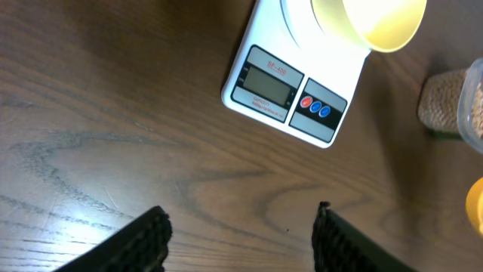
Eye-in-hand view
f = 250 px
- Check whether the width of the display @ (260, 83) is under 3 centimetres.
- Yes
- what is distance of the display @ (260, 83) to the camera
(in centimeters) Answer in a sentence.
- The display @ (260, 83) sits 23.5 centimetres from the camera.
